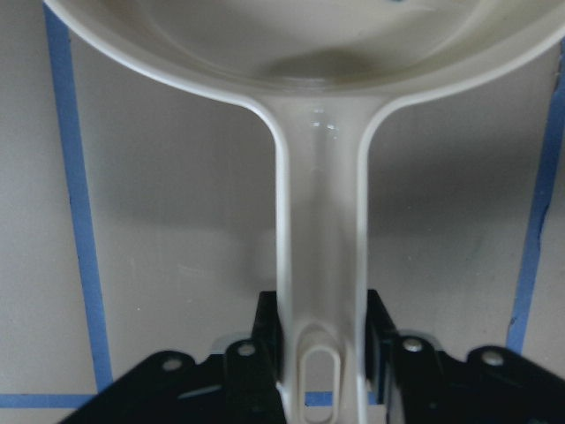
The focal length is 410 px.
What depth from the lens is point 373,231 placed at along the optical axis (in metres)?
0.22

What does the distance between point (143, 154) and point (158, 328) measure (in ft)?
0.32

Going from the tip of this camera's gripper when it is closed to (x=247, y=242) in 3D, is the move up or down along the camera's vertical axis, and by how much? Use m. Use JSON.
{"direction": "up", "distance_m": 0.022}

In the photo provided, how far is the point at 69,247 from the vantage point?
21.5 cm

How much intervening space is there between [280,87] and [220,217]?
73 millimetres

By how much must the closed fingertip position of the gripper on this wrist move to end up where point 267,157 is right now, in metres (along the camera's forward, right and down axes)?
(0.047, -0.023, -0.065)

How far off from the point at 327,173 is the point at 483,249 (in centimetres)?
11.9

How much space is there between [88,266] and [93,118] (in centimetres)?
7.7

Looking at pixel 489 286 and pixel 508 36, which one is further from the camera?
pixel 489 286

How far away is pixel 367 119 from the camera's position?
0.15 m

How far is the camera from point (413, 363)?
0.331 feet

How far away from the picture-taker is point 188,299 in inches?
8.87

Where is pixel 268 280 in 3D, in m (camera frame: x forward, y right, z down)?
(0.224, -0.011, 0.038)

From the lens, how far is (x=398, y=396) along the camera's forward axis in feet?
0.29

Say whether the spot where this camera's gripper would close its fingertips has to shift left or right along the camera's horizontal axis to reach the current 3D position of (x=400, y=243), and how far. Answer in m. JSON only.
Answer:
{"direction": "right", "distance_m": 0.048}

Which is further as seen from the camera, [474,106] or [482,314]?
[482,314]

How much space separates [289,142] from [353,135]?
0.02 m

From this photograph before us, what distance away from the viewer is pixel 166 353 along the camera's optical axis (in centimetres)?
10.5

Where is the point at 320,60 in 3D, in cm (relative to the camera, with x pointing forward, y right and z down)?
(19.3, 1.4, -7.0)

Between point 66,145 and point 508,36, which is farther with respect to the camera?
point 66,145

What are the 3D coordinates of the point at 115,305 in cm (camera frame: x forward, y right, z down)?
(22.5, -9.5, 5.1)

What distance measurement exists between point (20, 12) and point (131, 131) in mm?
69

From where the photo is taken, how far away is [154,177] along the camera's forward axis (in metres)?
0.21

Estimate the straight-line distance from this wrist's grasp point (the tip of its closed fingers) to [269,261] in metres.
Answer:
0.07

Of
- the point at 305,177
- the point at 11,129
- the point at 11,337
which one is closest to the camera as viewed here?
the point at 305,177

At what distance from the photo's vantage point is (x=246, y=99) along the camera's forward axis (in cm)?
14.5

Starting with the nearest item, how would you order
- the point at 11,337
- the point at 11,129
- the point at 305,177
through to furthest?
1. the point at 305,177
2. the point at 11,129
3. the point at 11,337
